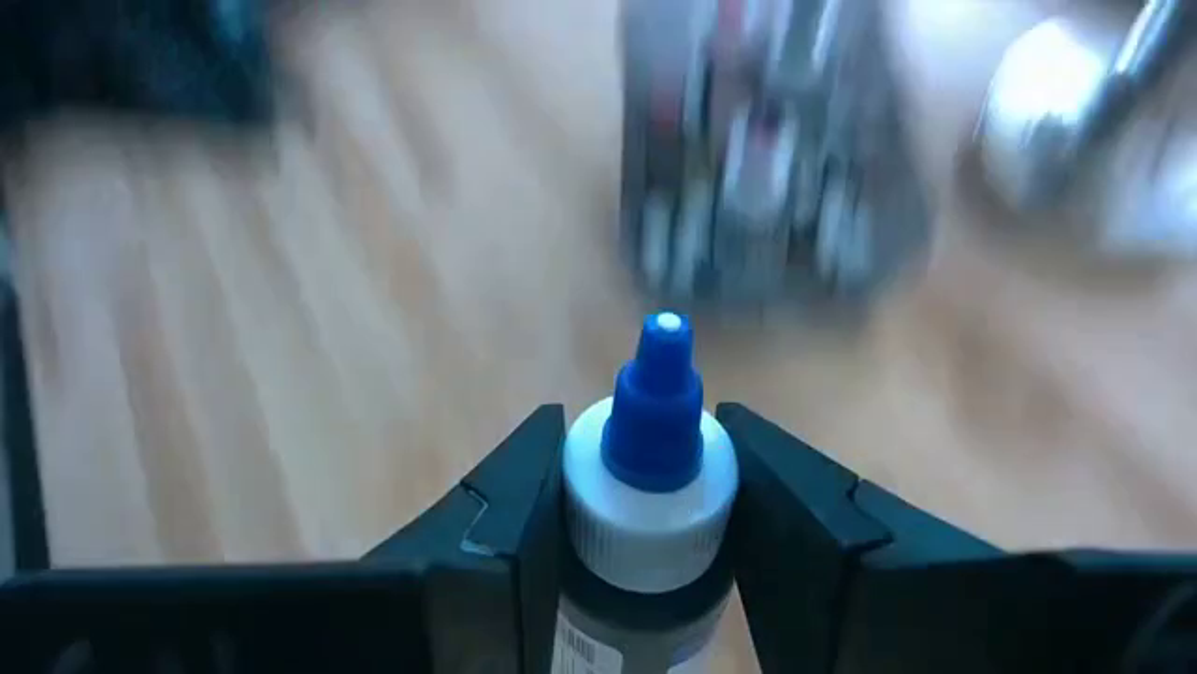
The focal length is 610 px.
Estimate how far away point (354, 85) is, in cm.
43.1
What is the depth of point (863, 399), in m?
0.292
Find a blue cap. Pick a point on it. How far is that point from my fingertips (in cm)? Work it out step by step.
Where the fingertips would meet: pixel (655, 441), depth ≈ 10.9 cm
Blue cap: pixel (651, 405), depth ≈ 8.0 cm
Forward = object depth - fingertip depth = 8.0 - 10.9 = -2.9 cm
Right of the fingertips ≈ -0.3 cm
Down from the fingertips ≈ -1.0 cm
Distance = √(forward² + right² + down²) = √((-2.9)² + (-0.3)² + (-1.0)²) = 3.1 cm
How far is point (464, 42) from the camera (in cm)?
42.8
